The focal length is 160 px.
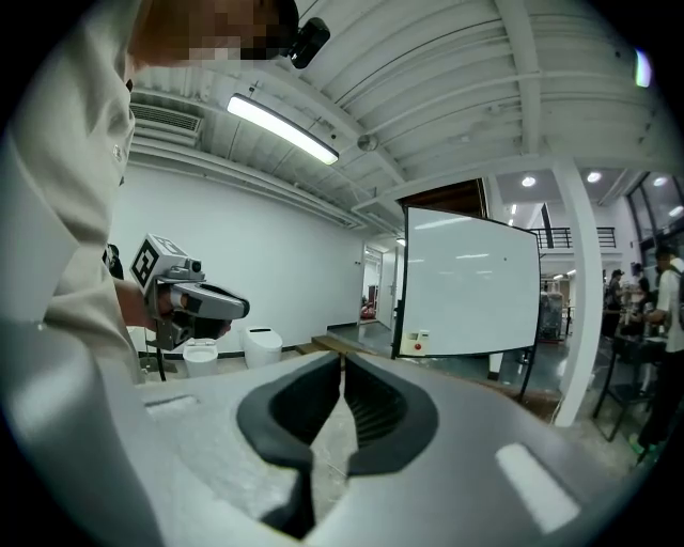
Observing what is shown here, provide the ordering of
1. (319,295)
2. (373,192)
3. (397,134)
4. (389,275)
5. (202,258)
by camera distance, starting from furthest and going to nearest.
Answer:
1. (389,275)
2. (319,295)
3. (373,192)
4. (202,258)
5. (397,134)

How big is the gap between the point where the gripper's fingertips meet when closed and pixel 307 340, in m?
3.11

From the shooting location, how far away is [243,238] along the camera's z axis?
7.098ft

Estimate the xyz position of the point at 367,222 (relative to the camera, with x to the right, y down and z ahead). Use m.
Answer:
(0.521, -1.129, 3.491)

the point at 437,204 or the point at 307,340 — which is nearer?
the point at 437,204

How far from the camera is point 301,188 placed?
2714 millimetres

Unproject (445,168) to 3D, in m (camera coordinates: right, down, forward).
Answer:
(1.399, -1.450, 1.777)

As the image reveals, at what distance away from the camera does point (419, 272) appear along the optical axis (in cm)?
86.4

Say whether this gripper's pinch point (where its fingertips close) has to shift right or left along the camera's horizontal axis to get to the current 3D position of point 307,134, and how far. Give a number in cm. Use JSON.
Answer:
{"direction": "left", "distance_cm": 34.5}

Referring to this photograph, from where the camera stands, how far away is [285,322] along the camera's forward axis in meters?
2.60

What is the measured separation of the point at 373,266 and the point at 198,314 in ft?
15.72

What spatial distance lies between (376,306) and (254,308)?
3281 millimetres

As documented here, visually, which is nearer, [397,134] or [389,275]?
[397,134]

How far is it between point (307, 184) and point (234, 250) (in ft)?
5.25

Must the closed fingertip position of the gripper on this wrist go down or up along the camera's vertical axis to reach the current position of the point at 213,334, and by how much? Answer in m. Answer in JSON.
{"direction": "down", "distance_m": 0.040}

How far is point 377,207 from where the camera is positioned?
3076 millimetres

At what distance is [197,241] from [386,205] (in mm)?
2994

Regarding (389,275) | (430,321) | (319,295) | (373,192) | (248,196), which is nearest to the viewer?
(430,321)

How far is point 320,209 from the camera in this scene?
3000 millimetres

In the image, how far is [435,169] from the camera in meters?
1.85

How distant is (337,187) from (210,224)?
2.10m

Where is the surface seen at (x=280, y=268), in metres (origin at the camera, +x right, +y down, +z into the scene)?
(-1.050, -0.073, 2.566)

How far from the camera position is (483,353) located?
780 millimetres

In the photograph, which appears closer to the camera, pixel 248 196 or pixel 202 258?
pixel 202 258

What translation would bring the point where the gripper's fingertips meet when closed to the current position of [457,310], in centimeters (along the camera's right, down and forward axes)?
(68.2, 16.8, 71.8)

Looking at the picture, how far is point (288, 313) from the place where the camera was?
263.6 centimetres

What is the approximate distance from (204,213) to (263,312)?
172.1 cm
